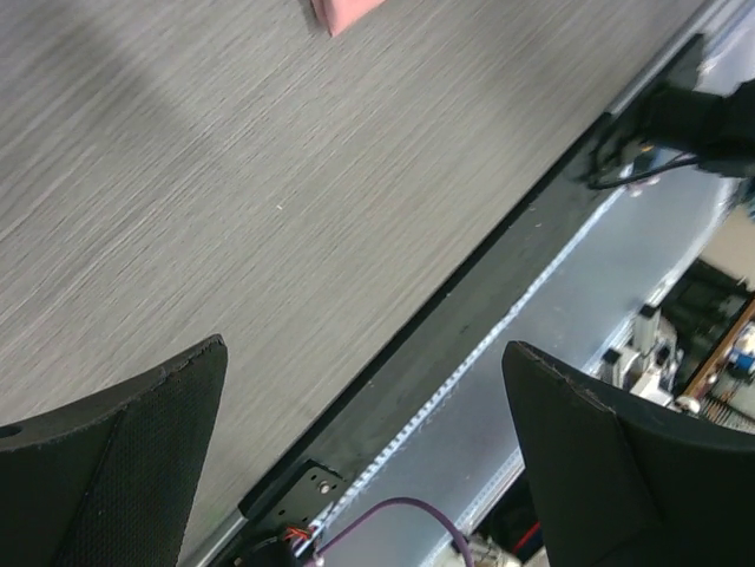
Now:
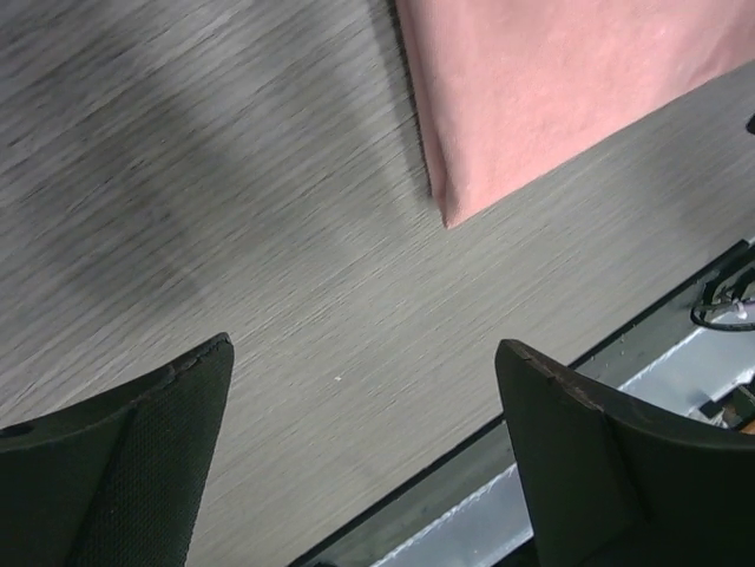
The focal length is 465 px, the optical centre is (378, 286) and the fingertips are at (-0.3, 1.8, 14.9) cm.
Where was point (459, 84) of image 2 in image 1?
out of view
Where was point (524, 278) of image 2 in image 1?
[419, 117]
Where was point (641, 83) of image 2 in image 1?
out of view
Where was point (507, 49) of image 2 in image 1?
out of view
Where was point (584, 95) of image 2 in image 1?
out of view
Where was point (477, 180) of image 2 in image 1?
out of view
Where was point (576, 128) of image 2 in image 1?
out of view
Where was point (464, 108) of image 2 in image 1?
out of view
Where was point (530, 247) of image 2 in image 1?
[415, 83]
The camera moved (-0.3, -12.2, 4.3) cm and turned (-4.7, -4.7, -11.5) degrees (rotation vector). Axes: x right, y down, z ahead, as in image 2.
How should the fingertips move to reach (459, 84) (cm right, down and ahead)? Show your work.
Match in image 1: out of view, so can't triangulate
Estimated depth: about 13.2 cm
Right of the camera = (x - centre x) * depth / focal length = (459 - 378) * 13.2 / 465 = 2.3 cm
Down from the camera = (y - centre y) * depth / focal length = (84 - 286) * 13.2 / 465 = -5.7 cm
Offset = (right, down, depth) - fingertips = (2.3, -5.7, 13.2) - (-0.3, 1.8, 14.9) = (2.6, -7.5, -1.7) cm
Between the fingers? no
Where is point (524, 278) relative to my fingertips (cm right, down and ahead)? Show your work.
Match in image 1: (419, 117)
Lens distortion: small
Without the rotation = (419, 117) rotated by (4.7, 4.7, 11.5) degrees = (498, 86)
Parallax in y = 86 - 278 = -192 px
Pixels from centre = 86 - 286 = -200 px
Depth = (focal length * move down - pixels from centre * move ahead) / parallax = (465 * (-12.2) - (-200) * 4.3) / (-192) = (-5673 - (-860)) / (-192) = -4813 / (-192) = 25.1 cm
Right of the camera = (x - centre x) * depth / focal length = (524 - 378) * 25.1 / 465 = 7.9 cm
Down from the camera = (y - centre y) * depth / focal length = (278 - 286) * 25.1 / 465 = -0.4 cm
Offset = (right, down, depth) - fingertips = (7.9, -0.4, 25.1) - (-0.3, 1.8, 14.9) = (8.2, -2.2, 10.2) cm
Between the fingers? no
